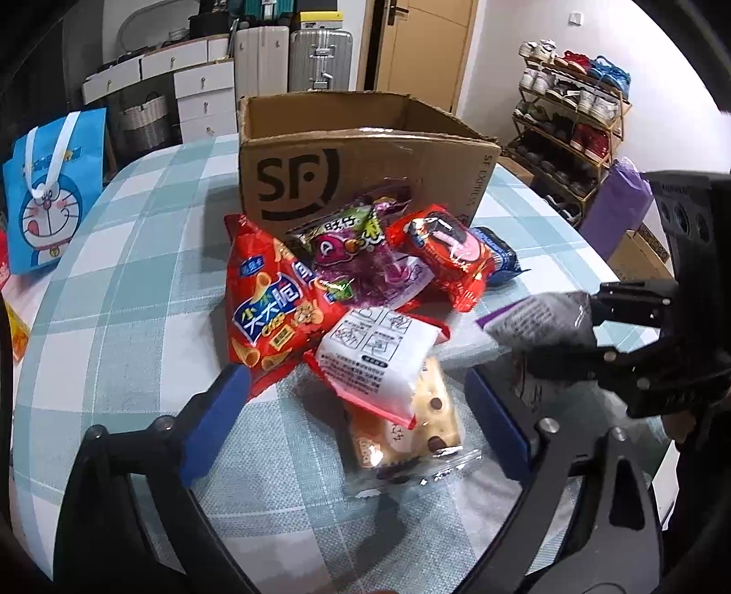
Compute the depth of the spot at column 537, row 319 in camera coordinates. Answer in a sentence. Its depth is about 11.7 cm.
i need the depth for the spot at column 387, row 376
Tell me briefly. About 13.2 cm.
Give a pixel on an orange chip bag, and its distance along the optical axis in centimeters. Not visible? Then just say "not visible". column 270, row 311, 16.9 cm
